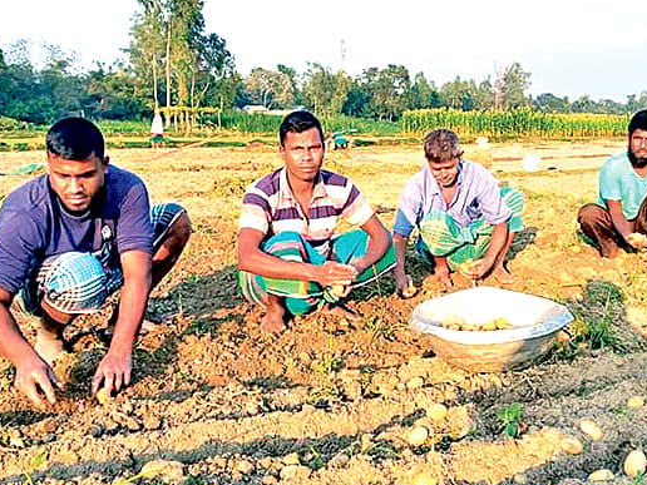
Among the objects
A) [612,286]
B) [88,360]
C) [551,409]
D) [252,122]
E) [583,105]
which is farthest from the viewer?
[583,105]

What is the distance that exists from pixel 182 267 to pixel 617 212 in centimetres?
292

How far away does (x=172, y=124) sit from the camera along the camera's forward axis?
117ft

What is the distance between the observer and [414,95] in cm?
5079

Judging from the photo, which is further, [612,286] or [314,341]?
[612,286]

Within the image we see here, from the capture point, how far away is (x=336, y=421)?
2425 mm

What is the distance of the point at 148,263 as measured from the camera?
9.31 feet

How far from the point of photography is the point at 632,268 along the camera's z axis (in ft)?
14.6

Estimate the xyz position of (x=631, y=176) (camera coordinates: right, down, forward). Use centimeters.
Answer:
(206, -44, 458)

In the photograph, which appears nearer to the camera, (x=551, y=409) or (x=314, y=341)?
(x=551, y=409)

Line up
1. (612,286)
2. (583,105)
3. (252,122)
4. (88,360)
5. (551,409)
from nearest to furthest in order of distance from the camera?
(551,409)
(88,360)
(612,286)
(252,122)
(583,105)

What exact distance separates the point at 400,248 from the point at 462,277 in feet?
1.78

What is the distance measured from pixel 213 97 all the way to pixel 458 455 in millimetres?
35033

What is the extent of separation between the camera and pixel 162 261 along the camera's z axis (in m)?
3.49

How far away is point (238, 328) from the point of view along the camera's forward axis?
3512 millimetres

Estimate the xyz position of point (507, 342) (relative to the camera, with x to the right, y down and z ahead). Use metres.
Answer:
(0.70, 0.38, 2.62)

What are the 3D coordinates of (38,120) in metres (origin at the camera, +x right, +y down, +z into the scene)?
(-17.56, -7.50, 44.50)

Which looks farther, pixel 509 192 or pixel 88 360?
pixel 509 192

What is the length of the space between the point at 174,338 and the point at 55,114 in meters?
45.5

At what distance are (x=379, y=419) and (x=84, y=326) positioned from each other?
1820mm

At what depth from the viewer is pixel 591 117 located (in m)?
32.4

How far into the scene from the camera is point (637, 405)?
239cm

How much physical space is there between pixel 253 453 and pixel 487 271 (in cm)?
220
